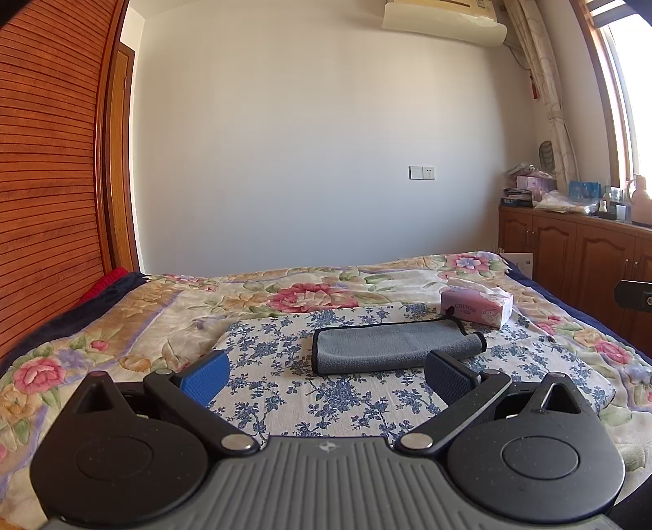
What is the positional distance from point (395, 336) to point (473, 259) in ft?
2.435

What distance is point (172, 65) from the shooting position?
1486 millimetres

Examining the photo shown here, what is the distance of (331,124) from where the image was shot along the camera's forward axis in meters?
1.693

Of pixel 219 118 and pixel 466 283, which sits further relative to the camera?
pixel 219 118

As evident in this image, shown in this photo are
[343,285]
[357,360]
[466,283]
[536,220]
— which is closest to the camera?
[357,360]

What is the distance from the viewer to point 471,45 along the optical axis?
4.959 feet

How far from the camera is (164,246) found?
6.084 feet

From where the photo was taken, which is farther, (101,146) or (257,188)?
(257,188)

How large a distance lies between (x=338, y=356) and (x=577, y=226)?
55.93 inches

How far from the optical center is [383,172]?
1792mm

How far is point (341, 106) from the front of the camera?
65.36 inches

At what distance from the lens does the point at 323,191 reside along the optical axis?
181.2cm

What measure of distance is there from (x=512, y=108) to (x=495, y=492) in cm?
245.8

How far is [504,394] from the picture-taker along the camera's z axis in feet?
0.255

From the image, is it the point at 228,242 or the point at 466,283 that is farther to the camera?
the point at 228,242

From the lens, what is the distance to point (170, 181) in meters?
1.731

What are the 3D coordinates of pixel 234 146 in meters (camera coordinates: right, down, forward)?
(-0.592, -0.847, 1.701)

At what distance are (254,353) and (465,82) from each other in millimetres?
2148

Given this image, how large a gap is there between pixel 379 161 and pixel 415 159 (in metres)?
0.241

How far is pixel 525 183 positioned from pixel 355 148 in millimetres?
1130

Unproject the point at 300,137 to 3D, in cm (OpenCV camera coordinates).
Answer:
(-17.5, -88.7, 170.8)

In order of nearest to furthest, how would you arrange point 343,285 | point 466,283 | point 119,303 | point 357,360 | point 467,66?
point 357,360
point 466,283
point 119,303
point 343,285
point 467,66

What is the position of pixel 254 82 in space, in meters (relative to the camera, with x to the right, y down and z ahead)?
(-0.476, -1.271, 1.580)
